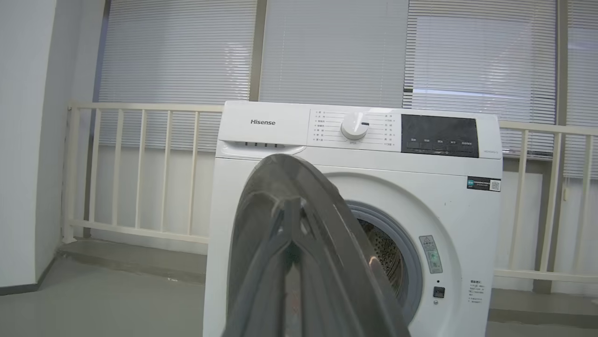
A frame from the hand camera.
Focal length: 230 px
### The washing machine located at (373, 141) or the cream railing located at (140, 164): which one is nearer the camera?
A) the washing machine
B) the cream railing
A

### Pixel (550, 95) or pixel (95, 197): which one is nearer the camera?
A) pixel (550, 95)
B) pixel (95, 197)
A

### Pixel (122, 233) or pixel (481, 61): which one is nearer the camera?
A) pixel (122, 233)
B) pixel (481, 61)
B

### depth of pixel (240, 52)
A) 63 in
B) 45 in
B

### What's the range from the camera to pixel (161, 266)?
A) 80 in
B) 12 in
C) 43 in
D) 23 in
C

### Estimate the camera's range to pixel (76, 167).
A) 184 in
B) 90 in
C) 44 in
C

